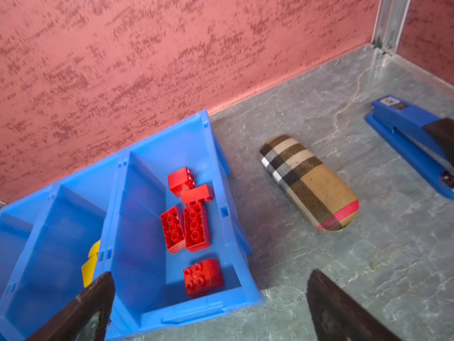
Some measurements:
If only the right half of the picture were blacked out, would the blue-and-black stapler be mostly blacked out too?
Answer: Yes.
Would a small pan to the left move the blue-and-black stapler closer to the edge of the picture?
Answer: Yes.
